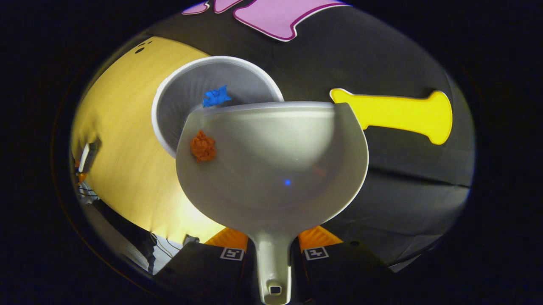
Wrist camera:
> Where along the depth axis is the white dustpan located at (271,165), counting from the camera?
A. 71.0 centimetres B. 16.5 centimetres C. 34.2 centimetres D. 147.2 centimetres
B
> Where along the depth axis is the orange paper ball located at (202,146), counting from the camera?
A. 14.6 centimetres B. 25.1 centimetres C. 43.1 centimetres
A
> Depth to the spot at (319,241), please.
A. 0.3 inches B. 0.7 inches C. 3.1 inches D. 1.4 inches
C
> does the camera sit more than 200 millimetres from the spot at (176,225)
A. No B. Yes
B
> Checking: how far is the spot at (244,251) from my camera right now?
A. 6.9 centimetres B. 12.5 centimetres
A
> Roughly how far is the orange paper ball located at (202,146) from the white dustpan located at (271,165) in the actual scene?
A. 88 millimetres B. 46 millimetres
A
